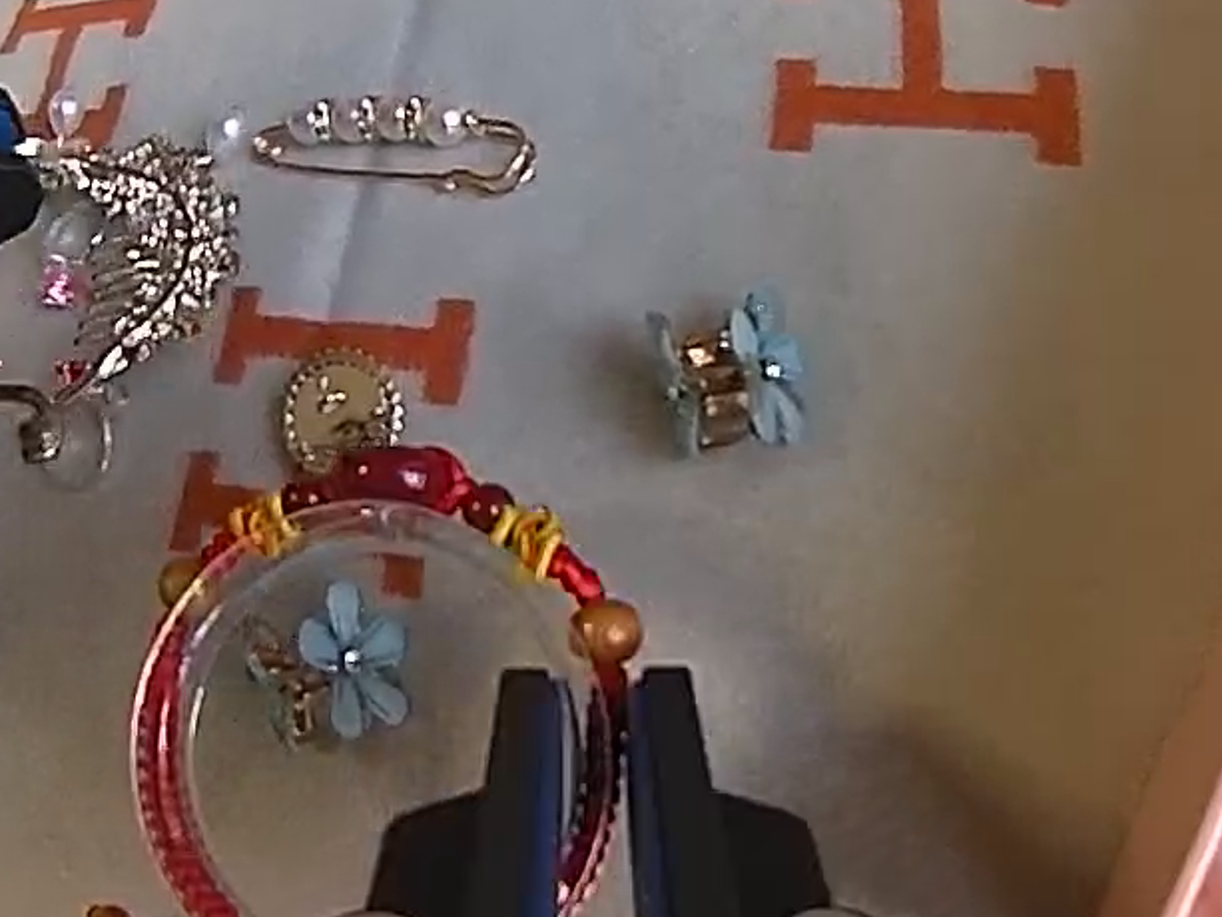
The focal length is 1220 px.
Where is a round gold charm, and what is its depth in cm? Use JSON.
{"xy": [345, 403], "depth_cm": 17.8}
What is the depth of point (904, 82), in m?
0.17
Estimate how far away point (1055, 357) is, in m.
0.15
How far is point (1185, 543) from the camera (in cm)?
13.8
